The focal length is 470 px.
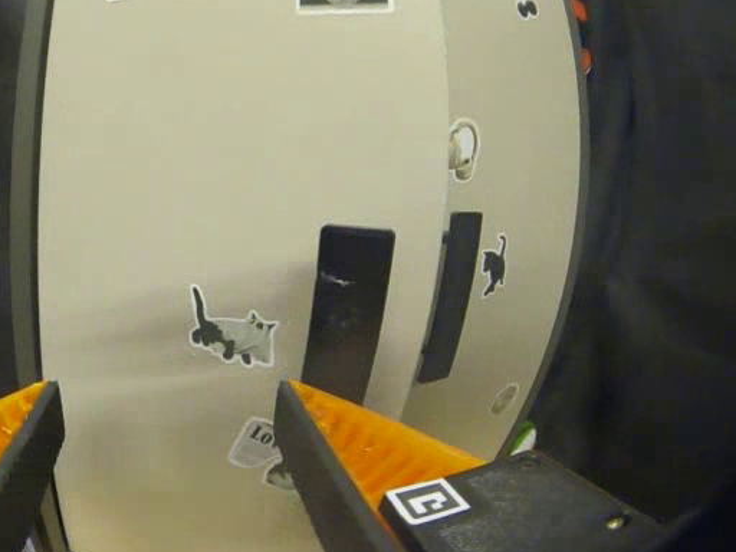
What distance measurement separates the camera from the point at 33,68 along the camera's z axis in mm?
210

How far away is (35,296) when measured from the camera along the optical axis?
0.255 m

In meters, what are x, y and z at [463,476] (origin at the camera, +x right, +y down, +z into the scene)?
(0.028, 0.053, 0.100)

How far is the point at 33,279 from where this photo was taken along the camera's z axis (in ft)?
0.829

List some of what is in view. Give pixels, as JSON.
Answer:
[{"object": "cat sticker", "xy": [230, 332]}]

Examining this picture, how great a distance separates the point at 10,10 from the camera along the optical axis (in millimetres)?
383

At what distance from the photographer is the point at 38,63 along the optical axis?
0.688 ft

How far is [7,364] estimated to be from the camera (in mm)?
580

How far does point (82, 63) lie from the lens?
208 millimetres

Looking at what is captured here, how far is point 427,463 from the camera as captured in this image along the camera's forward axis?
11.7 cm
